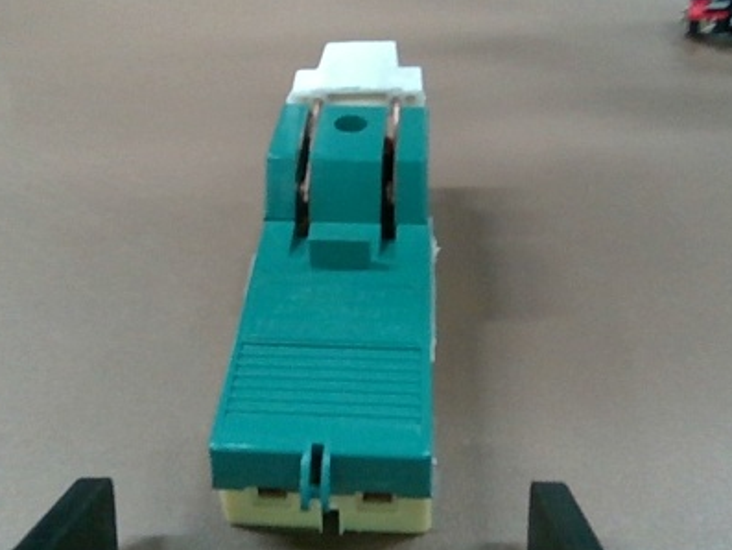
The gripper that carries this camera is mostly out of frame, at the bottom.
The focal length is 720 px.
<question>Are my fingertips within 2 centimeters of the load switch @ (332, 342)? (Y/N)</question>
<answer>N.</answer>
